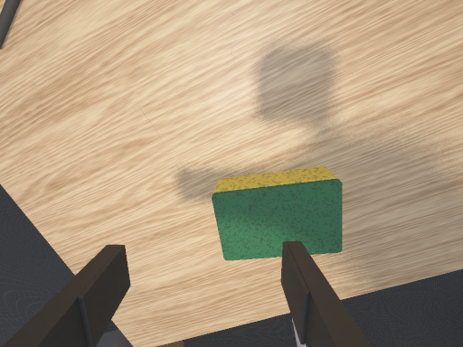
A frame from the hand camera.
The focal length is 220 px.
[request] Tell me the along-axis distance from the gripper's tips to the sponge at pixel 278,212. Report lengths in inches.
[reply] 2.9 in.
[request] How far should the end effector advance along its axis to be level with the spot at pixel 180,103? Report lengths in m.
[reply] 0.111 m.
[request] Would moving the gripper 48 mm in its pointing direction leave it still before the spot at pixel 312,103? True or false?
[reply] True.
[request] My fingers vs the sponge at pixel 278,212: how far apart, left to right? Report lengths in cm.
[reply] 4.6 cm right.
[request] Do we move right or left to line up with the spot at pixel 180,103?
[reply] Left.
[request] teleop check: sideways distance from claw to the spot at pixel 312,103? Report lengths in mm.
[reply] 74 mm right.
